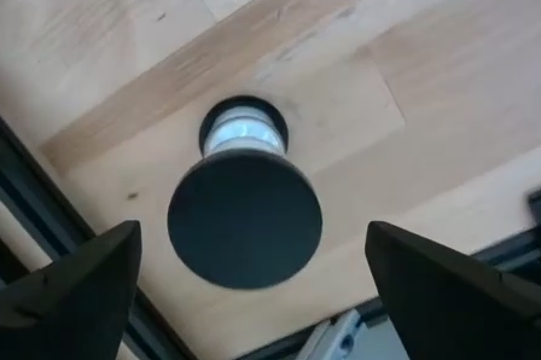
What planar move lines the claw up with the small black-capped hourglass, no forward motion, in centimeters?
left by 0.2 cm and up by 0.4 cm
How far should the end effector advance along its axis to be level with the small black-capped hourglass, in centimeters?
0.9 cm
